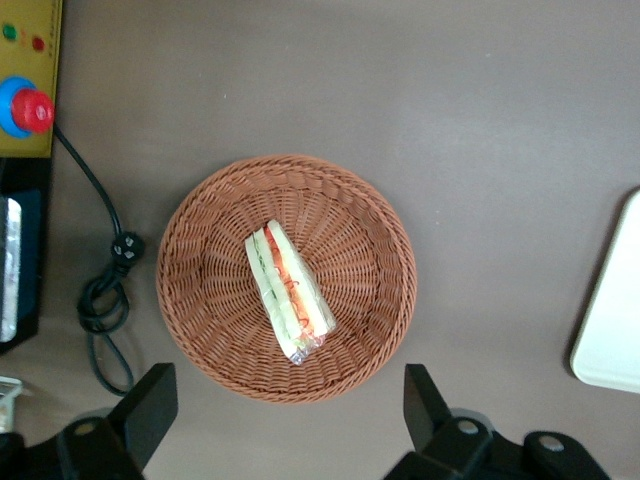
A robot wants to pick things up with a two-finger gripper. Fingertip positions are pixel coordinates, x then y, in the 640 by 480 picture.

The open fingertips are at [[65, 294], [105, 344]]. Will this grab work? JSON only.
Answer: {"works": false, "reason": "slips"}

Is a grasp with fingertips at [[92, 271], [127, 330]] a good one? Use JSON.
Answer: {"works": true}

